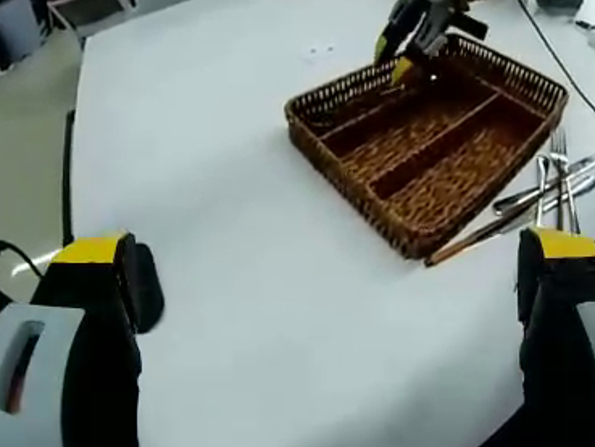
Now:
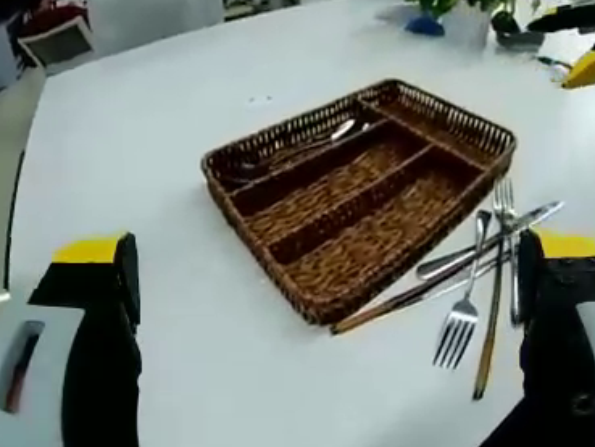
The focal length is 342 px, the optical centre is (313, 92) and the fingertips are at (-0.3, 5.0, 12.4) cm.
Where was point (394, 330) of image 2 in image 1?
[477, 263]
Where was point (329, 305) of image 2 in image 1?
[432, 236]
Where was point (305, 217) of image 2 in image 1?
[389, 158]
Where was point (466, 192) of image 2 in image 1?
[532, 138]
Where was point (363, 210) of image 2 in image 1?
[441, 153]
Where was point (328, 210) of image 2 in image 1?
[413, 152]
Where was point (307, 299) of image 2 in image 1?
[413, 230]
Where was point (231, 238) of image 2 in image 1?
[317, 179]
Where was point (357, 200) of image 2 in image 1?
[436, 144]
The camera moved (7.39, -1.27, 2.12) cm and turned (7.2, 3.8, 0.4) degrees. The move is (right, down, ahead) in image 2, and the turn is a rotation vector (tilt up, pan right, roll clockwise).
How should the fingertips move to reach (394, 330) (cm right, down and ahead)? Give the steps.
Same point in image 1: (477, 263)
Lens distortion: too large to triangulate
Depth ≈ 24.2 cm
Right of the camera ≈ 7.2 cm
Down from the camera ≈ 21.0 cm
Offset = (right, down, depth) - fingertips = (7.2, 21.0, 24.2) - (-0.3, 5.0, 12.4) = (7.5, 16.0, 11.8) cm
Is that point where the fingertips would close? no
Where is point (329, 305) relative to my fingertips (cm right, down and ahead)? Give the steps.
Same point in image 1: (432, 236)
Lens distortion: too large to triangulate
Depth ≈ 23.8 cm
Right of the camera ≈ 1.3 cm
Down from the camera ≈ 17.3 cm
Offset = (right, down, depth) - fingertips = (1.3, 17.3, 23.8) - (-0.3, 5.0, 12.4) = (1.6, 12.3, 11.4) cm
Is that point where the fingertips would close? no
